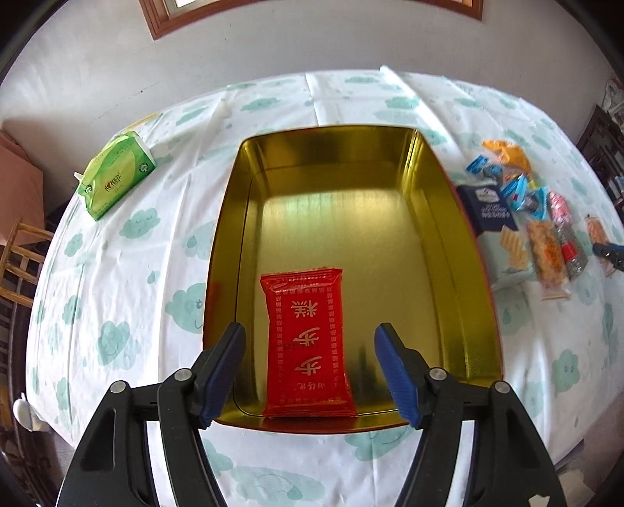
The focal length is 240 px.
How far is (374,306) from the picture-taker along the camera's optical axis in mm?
174

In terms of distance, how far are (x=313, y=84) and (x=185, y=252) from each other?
372mm

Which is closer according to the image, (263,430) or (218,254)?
(263,430)

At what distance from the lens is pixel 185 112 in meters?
0.373

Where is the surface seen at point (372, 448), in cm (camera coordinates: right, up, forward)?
(4.3, -12.7, 12.7)

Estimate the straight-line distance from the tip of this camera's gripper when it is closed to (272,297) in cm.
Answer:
4.7

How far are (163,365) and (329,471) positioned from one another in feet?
0.517

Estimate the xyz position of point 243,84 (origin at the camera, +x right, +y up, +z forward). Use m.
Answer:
(-0.143, 0.387, 0.392)

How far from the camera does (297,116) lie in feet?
0.984

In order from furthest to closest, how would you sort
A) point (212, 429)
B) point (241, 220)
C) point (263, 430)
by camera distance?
1. point (241, 220)
2. point (212, 429)
3. point (263, 430)

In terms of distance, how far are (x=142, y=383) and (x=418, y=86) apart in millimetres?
611

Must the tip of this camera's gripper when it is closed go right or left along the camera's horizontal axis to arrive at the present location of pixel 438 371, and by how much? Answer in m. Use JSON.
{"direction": "right", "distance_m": 0.048}

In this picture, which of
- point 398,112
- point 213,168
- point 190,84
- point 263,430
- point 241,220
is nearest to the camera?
point 263,430

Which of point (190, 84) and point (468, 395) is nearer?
point (468, 395)

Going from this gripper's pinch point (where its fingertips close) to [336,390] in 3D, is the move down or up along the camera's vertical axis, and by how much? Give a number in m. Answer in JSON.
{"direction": "down", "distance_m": 0.044}

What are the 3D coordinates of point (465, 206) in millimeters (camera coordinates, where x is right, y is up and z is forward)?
(153, 58, 196)

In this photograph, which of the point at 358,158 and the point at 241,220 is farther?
the point at 358,158

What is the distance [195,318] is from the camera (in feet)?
0.600

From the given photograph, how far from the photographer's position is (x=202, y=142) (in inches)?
11.62

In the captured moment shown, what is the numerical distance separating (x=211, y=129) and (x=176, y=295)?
268 mm

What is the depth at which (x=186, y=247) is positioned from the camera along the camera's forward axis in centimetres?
21.5

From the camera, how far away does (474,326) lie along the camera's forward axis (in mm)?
136

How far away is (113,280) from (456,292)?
1.143 ft

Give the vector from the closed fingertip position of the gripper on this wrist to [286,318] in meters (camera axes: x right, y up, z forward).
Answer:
(-0.016, -0.002, 0.029)

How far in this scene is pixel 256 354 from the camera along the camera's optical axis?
166mm

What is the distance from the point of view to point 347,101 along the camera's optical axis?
0.311 m

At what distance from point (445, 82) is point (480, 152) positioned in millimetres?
285
